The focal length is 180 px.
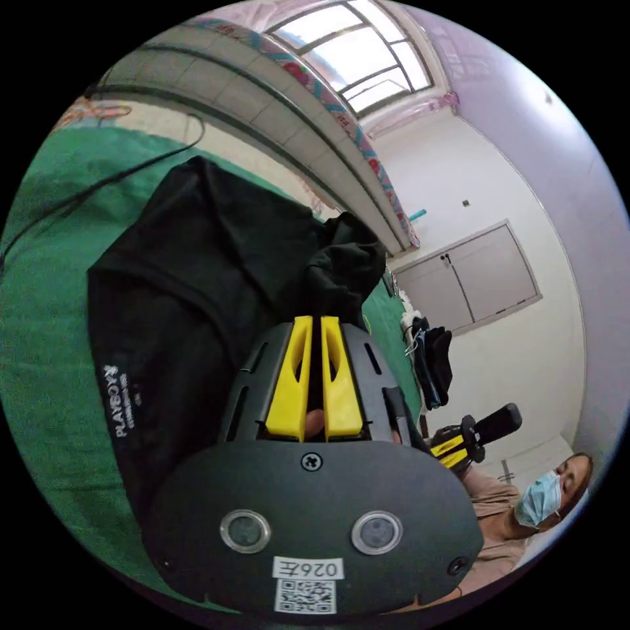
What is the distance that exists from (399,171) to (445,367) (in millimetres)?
3257

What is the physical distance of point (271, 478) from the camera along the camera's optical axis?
4.2 centimetres

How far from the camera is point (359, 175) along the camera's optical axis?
3.601 ft

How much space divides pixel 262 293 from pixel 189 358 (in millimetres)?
117

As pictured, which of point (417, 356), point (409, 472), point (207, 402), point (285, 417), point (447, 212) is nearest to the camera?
point (409, 472)

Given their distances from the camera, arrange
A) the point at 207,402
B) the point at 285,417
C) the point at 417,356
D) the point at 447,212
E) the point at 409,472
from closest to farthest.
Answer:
the point at 409,472, the point at 285,417, the point at 207,402, the point at 417,356, the point at 447,212

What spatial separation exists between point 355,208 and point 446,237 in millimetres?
1718

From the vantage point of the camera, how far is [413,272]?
248.8 cm

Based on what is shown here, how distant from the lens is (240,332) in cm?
18.4

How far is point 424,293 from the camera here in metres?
2.421

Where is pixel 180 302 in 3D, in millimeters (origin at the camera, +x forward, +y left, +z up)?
(141, 126, 18)

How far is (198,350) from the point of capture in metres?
0.142

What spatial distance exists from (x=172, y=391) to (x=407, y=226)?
2467 mm

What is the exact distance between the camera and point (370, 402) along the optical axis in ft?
0.231

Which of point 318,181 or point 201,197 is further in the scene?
point 318,181

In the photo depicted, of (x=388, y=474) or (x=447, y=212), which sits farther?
(x=447, y=212)

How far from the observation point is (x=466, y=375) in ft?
6.733

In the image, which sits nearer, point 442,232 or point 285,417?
point 285,417

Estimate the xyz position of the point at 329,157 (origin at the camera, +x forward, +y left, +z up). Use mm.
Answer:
(911, -78, 1052)

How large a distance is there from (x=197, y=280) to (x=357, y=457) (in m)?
0.194

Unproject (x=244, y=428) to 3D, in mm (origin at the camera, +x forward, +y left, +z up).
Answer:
(60, 28, -41)

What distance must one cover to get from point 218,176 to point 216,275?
0.140 meters

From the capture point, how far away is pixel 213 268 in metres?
0.180
